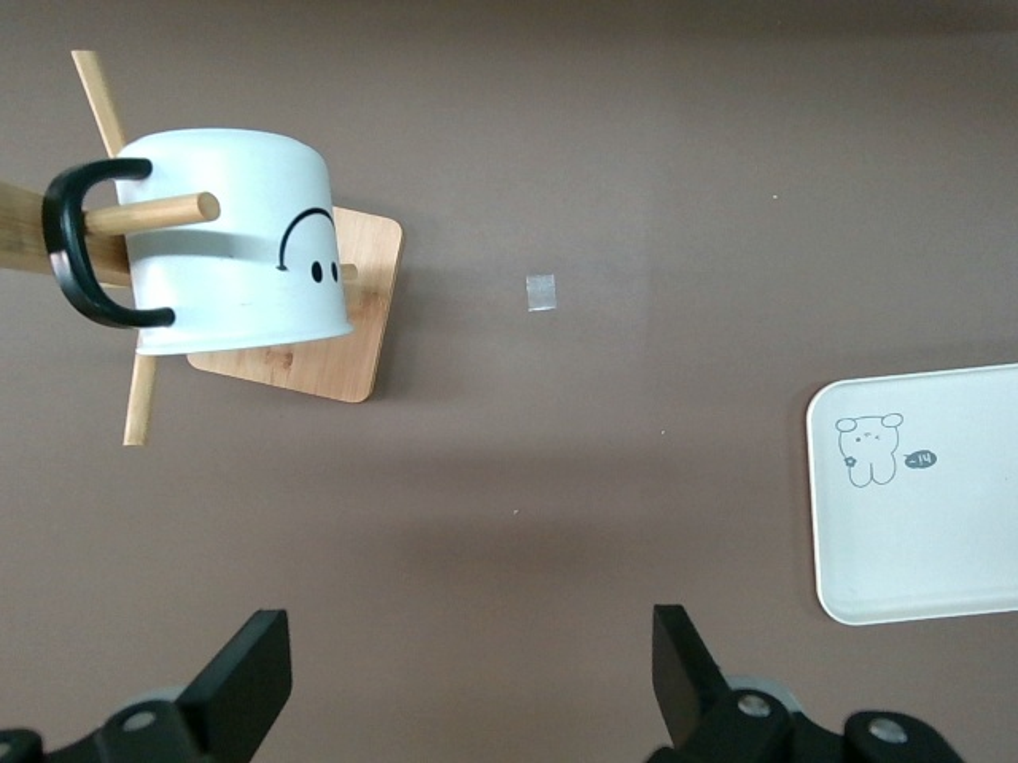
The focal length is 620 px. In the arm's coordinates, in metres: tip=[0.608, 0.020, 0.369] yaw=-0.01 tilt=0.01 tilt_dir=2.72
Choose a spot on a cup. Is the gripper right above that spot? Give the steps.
Cup: at (231, 239)
Spot straight below the gripper: (508, 423)
Offset right in the image ≈ -0.101 m
Offset up in the image ≈ 0.116 m
Image right, in the arm's axes = (cos(yaw), sin(yaw)) = (cos(-0.01), sin(-0.01)) = (1.000, -0.010)
Image up, in the arm's axes = (-sin(yaw), cos(yaw)) = (0.010, 1.000)
Move = offset right × image right + offset up × image up = -0.101 × (1.000, -0.010) + 0.116 × (0.010, 1.000) = (-0.100, 0.117) m
Goal = tip + move = (0.608, 0.020) + (-0.100, 0.117) = (0.508, 0.137) m
Distance to move = √((-0.100)² + 0.117²) = 0.154 m
Lined up (within 0.02 m)? 0.154 ≥ 0.02, so no
